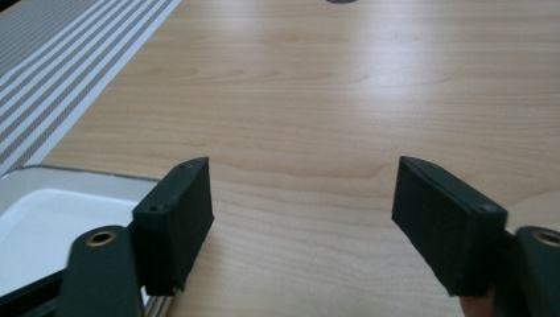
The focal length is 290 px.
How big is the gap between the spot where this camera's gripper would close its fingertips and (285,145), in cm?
10.4

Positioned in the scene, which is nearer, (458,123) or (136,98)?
(458,123)

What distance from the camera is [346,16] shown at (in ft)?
1.048

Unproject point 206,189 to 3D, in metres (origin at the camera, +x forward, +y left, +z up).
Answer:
(0.094, 0.024, -0.010)

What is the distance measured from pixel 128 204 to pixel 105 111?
0.125 meters

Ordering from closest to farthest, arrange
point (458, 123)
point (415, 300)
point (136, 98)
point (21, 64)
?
point (415, 300) → point (458, 123) → point (136, 98) → point (21, 64)

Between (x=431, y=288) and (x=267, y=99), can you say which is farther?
(x=267, y=99)

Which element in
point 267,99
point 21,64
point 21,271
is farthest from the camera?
point 21,64

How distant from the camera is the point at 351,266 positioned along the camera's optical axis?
0.157 m

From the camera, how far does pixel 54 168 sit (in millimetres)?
190

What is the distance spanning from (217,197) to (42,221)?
0.386 ft

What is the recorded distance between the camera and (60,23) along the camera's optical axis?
0.410 metres

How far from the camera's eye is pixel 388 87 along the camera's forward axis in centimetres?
24.0

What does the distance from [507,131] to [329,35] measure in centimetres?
18.5

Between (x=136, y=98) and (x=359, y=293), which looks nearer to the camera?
(x=359, y=293)

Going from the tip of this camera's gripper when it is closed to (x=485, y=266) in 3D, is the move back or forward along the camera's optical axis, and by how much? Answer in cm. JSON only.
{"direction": "back", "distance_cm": 4.5}

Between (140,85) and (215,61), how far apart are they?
3.13 inches

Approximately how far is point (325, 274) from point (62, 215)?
0.177 metres

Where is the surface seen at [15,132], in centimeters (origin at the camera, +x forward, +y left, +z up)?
(26.6, 24.7, 2.4)

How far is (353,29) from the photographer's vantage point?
0.989ft

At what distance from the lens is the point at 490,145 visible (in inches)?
7.57

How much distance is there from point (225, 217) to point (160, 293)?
4.47 inches

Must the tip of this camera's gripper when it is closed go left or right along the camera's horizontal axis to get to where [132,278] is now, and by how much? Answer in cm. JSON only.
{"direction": "left", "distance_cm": 3.6}

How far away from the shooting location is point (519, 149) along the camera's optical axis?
0.615ft

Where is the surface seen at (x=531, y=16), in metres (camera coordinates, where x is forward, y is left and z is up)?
(0.274, -0.241, 0.136)

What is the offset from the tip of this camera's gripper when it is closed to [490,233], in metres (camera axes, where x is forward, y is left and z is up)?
(-0.047, -0.040, -0.011)

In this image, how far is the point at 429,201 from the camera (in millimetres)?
80
